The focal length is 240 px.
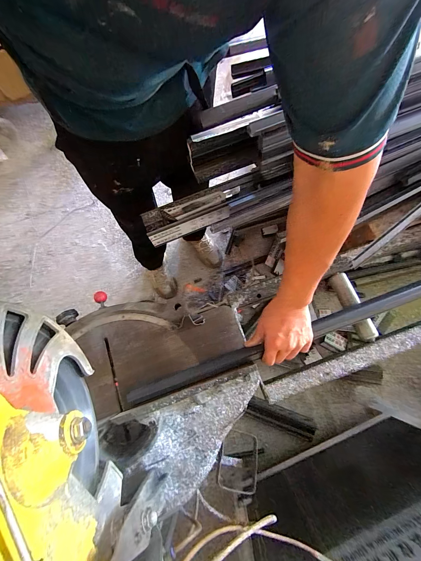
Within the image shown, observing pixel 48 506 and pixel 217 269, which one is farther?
pixel 217 269

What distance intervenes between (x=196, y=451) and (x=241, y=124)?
0.654 meters

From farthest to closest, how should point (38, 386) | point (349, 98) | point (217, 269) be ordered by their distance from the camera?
point (217, 269), point (38, 386), point (349, 98)

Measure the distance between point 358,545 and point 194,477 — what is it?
0.398 m

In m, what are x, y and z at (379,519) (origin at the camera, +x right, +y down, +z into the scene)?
(0.389, 0.550, 0.559)

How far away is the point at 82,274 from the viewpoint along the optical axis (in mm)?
1277

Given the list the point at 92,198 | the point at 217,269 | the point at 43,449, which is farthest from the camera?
the point at 92,198

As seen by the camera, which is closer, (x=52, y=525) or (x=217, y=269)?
(x=52, y=525)

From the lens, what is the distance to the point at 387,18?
163 millimetres

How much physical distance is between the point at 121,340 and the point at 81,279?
89.4 centimetres

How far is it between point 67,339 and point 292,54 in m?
0.427

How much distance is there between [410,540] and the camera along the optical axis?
1.573 feet

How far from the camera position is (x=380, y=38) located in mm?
171

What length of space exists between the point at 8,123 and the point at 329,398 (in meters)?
2.359

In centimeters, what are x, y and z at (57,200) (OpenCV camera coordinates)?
(-89.4, -46.8, 141.9)

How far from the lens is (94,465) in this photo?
13.65 inches

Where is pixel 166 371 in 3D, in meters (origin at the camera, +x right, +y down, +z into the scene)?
(-0.091, 0.190, 0.505)

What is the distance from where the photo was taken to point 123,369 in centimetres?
51.6

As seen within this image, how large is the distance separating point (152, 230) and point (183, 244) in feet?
2.471

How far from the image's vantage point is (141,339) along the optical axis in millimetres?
530

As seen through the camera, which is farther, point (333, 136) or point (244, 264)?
point (244, 264)

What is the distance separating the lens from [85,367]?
38.9 cm

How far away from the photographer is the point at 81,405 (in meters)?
0.366
